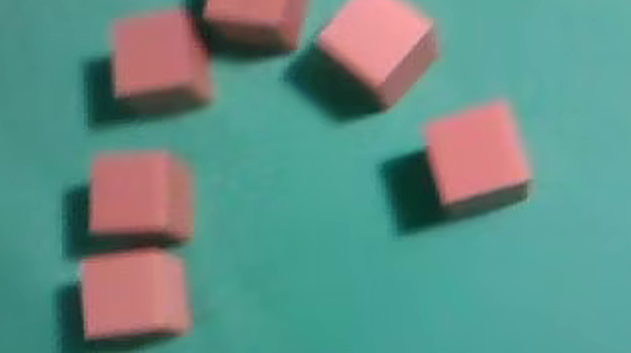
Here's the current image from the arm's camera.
If you cut out the pink cube at x=380, y=36 and the pinkish-red cube at x=158, y=54 and pasted them in a row keeping their left-to-right order, which would be leftmost, the pinkish-red cube at x=158, y=54 or the pink cube at x=380, y=36?
the pinkish-red cube
If the pinkish-red cube at x=158, y=54 were exchanged with the pink cube at x=380, y=36, would the pinkish-red cube at x=158, y=54 have to travel rightward in the camera's view?
yes
